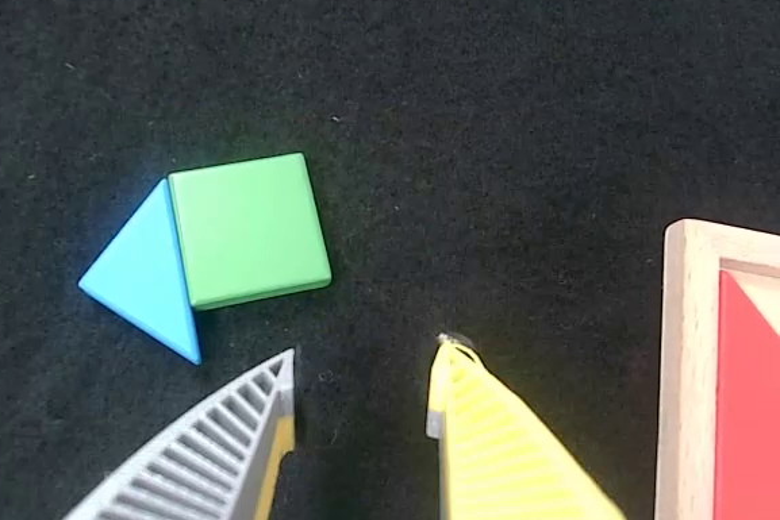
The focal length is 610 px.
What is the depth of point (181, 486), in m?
0.09
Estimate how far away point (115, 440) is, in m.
0.15
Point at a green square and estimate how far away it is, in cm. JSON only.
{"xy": [249, 228], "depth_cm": 15.3}
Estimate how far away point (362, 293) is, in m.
0.16
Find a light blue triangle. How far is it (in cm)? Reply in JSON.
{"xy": [146, 284], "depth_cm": 14.8}
